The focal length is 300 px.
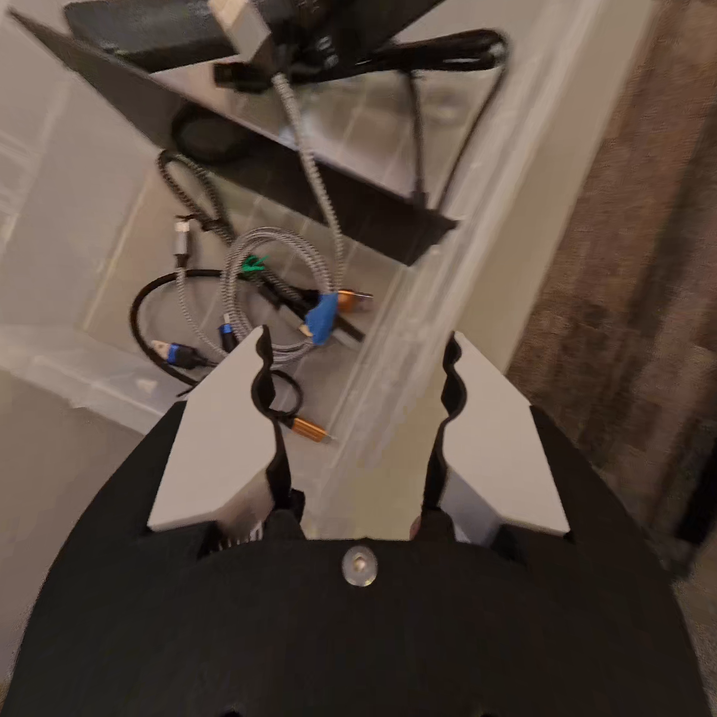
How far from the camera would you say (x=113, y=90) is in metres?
0.145

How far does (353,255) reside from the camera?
20.0 cm

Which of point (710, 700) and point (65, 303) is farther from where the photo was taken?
point (710, 700)

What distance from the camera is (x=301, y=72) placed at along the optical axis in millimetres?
181

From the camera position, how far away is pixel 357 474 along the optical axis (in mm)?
205

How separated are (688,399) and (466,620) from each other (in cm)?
145.3

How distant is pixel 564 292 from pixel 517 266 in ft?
3.234

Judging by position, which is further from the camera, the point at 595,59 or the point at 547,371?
the point at 547,371

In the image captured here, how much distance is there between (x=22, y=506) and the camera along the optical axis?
0.206 meters

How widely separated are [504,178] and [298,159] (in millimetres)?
85

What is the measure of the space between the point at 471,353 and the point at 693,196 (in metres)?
1.457

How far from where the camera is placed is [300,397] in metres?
0.198

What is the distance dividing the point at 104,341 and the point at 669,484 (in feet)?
5.020

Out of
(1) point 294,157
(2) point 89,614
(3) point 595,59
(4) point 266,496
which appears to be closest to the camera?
(2) point 89,614

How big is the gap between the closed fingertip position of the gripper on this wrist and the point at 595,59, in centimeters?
24.1

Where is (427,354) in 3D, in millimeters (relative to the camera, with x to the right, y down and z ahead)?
(25, -2, 111)

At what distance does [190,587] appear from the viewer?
0.154ft

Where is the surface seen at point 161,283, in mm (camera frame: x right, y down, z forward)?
(-127, -48, 193)

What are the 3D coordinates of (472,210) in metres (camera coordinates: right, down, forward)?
(0.047, -0.060, 0.123)

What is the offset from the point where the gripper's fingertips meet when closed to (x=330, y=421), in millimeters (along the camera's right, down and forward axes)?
(-19, 58, 52)

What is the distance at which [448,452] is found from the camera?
74mm

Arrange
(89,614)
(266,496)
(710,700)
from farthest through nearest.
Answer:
(710,700) > (266,496) > (89,614)

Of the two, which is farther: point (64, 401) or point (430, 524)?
point (64, 401)

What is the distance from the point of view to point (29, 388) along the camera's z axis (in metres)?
0.203

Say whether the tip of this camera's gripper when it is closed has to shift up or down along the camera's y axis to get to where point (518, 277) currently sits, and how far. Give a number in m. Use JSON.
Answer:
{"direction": "up", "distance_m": 0.040}

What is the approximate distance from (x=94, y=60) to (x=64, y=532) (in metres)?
0.273

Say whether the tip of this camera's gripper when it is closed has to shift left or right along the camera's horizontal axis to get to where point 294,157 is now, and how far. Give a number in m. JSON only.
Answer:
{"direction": "left", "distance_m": 0.029}
